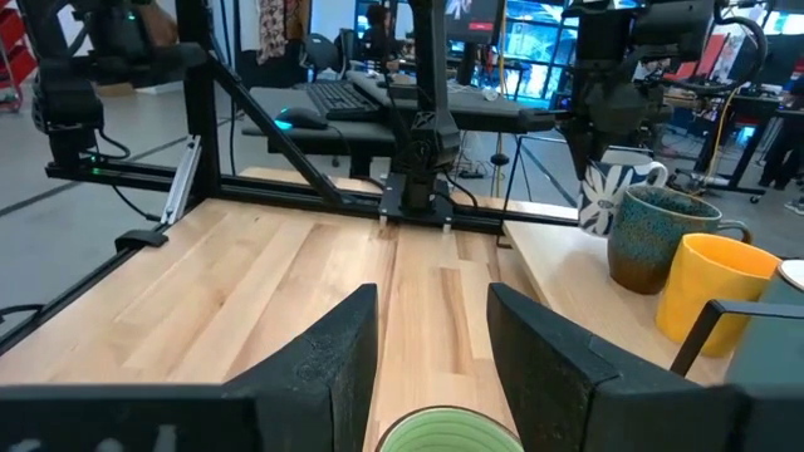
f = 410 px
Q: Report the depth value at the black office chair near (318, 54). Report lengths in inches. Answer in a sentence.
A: Measured from the camera, the black office chair near (318, 54) is 133.4 inches away.
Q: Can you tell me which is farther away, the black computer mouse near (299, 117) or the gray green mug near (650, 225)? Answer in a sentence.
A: Of the two, the black computer mouse near (299, 117) and the gray green mug near (650, 225), the farther is the black computer mouse.
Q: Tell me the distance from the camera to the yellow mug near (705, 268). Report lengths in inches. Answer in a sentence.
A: The z-distance from the camera to the yellow mug near (705, 268) is 14.8 inches.
